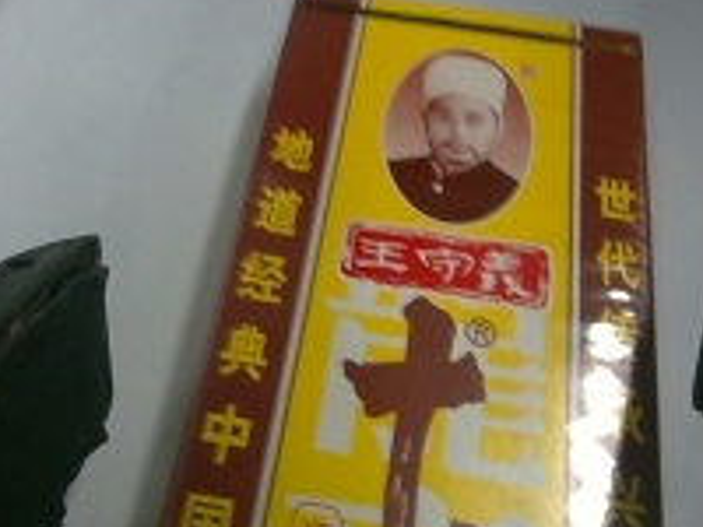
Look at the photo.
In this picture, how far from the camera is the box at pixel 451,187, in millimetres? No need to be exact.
Close to 110 millimeters.

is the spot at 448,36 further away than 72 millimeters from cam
Yes

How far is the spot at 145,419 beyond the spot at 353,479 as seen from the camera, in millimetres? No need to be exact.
Just about 27 millimeters.

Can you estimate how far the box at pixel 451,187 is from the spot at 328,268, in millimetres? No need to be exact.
Roughly 22 millimeters in a straight line.

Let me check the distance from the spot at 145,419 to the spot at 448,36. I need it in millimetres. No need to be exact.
Looks like 78 millimeters.

